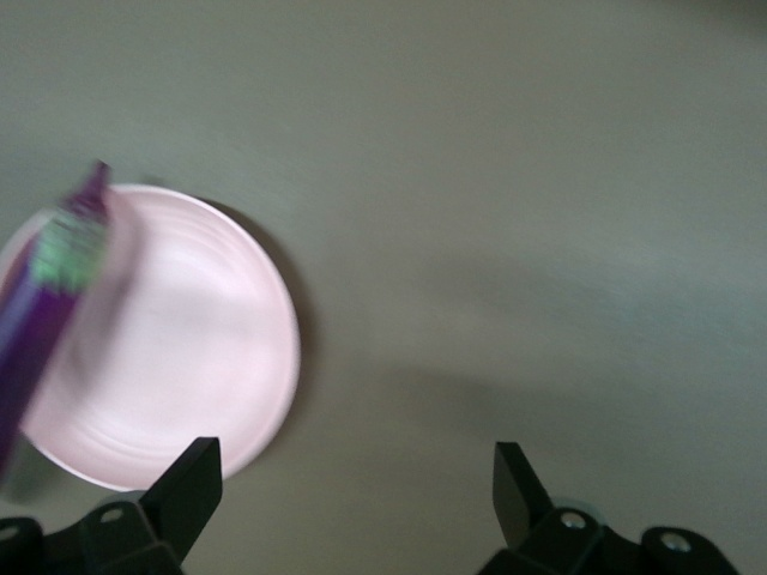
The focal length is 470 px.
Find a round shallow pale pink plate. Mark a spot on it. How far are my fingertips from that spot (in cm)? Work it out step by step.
Where the fingertips would meet: at (358, 468), depth ≈ 16.4 cm
Round shallow pale pink plate: at (180, 352), depth ≈ 31.3 cm
Ahead = object depth − fingertip depth = 31.3 − 16.4 = 14.9 cm
Right of the fingertips ≈ -13.0 cm
Down from the fingertips ≈ -2.1 cm
Distance = √(ahead² + right² + down²) = √(14.9² + (-13.0)² + (-2.1)²) = 19.9 cm
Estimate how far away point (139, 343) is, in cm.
31.3
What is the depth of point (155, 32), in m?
0.298
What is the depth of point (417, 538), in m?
0.330
